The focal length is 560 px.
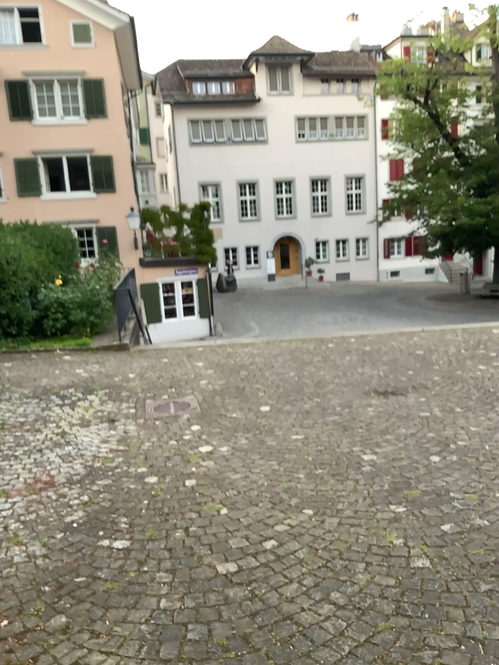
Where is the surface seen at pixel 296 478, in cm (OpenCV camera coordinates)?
(32, 104, 393)

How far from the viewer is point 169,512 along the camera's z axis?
3520 mm

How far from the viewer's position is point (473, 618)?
2.32 metres

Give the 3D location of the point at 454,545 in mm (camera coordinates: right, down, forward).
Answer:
(1061, 1117, 2900)

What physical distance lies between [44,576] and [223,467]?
1646 mm

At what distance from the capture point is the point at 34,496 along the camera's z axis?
151 inches

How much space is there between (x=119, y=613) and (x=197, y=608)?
13.8 inches

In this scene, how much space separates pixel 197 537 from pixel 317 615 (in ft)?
3.10

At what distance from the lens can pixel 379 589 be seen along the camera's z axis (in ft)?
8.41

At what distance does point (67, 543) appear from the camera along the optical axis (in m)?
3.16

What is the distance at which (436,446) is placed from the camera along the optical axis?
14.3 feet

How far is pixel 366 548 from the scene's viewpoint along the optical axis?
9.61ft

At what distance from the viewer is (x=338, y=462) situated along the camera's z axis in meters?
4.18

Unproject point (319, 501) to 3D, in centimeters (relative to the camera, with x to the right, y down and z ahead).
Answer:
(44, 108, 352)

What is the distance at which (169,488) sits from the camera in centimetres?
390
